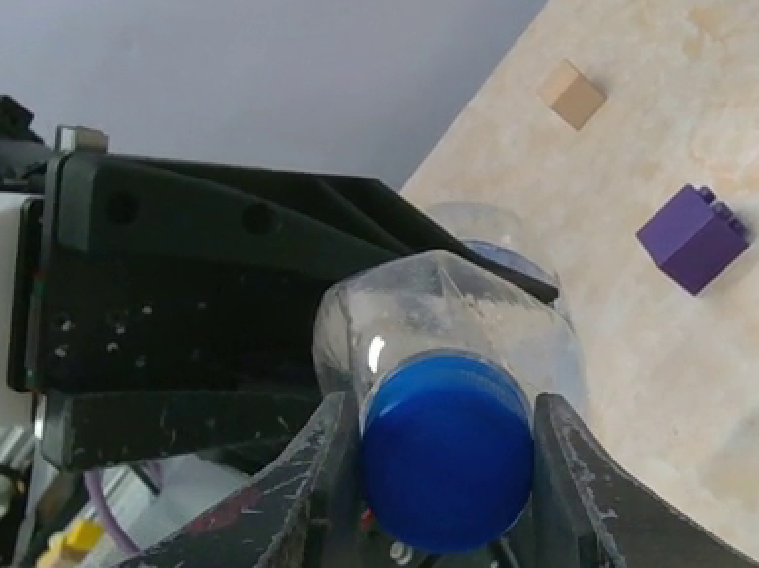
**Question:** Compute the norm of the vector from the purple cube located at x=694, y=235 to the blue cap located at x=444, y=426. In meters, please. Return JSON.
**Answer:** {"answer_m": 0.311}

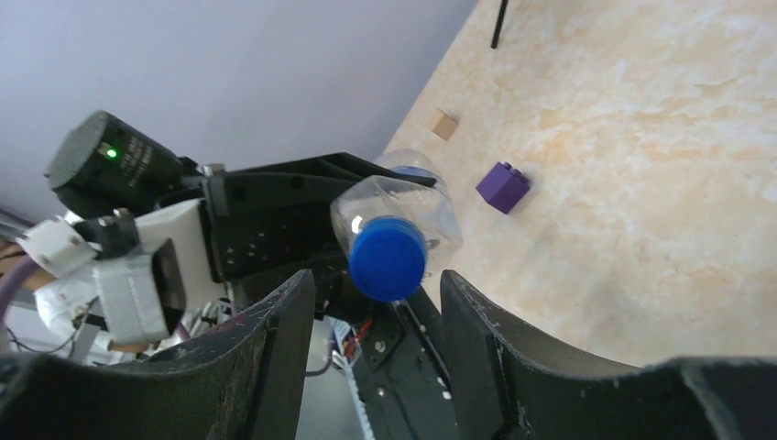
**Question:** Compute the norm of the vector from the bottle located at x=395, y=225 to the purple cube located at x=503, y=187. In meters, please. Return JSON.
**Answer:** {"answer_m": 0.278}

